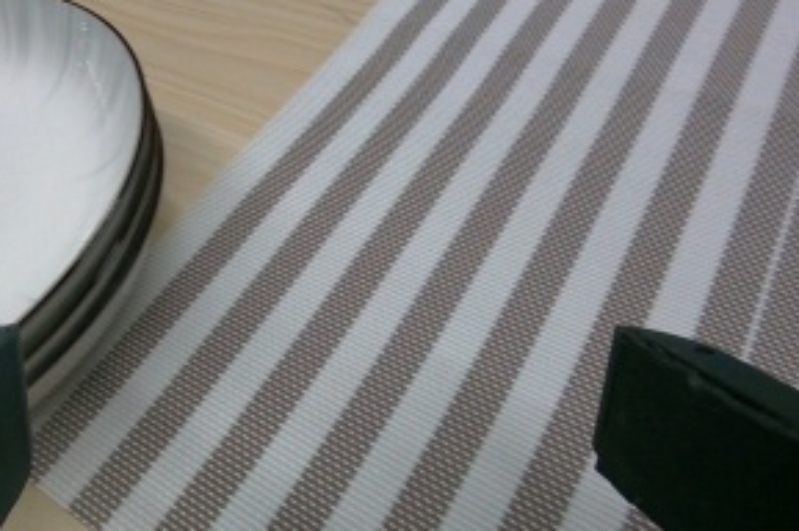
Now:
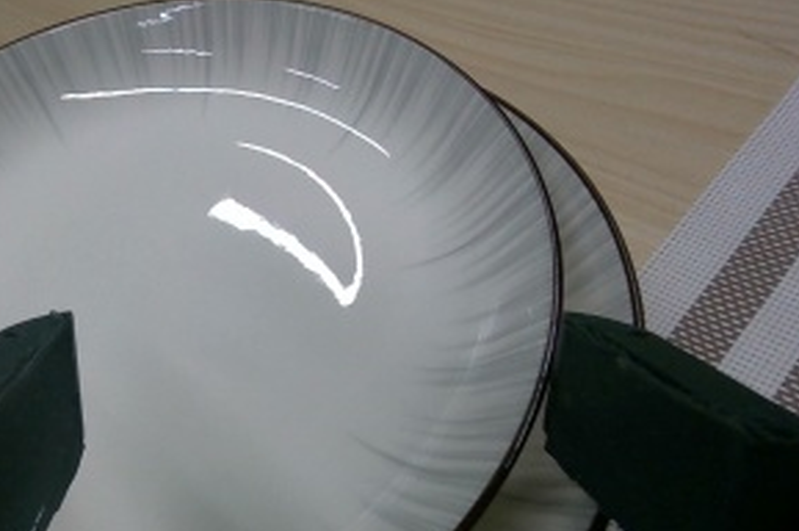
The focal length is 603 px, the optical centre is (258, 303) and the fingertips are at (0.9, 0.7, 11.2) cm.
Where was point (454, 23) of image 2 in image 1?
out of view
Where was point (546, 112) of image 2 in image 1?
[192, 62]
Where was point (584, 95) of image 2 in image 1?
[219, 50]
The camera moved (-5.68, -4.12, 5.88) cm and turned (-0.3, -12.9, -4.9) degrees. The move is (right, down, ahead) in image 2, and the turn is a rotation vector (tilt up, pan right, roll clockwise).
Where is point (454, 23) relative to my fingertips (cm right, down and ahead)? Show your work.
Same point in image 1: out of view, so can't triangulate
Depth ≈ 23.6 cm
Right of the camera = (x - centre x) · depth / focal length = (454 - 258) · 23.6 / 603 = 7.7 cm
Down from the camera = (y - centre y) · depth / focal length = (23 - 303) · 23.6 / 603 = -11.0 cm
Offset = (right, down, depth) - fingertips = (7.7, -11.0, 23.6) - (0.9, 0.7, 11.2) = (6.8, -11.7, 12.4) cm
Is that point where the fingertips would close? no
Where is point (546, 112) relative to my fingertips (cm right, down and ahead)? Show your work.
Same point in image 1: (192, 62)
Lens distortion: small
With the camera's turn undone = (192, 62) rotated by (0.3, 12.9, 4.9) degrees = (349, 58)
Disparity in x = 349 - 546 = -197 px
Pixels from centre = 349 - 258 = 91 px
Depth = (focal length · move right - pixels from centre · move ahead) / disparity = (603 · (-5.68) - 91 · 5.88) / (-197) = (-3425.04 - 535.08) / (-197) = -3960.12 / (-197) = 20.1 cm
Right of the camera = (x - centre x) · depth / focal length = (546 - 258) · 20.1 / 603 = 9.6 cm
Down from the camera = (y - centre y) · depth / focal length = (112 - 303) · 20.1 / 603 = -6.4 cm
Offset = (right, down, depth) - fingertips = (9.6, -6.4, 20.1) - (0.9, 0.7, 11.2) = (8.7, -7.1, 8.9) cm
Is that point where the fingertips would close? no
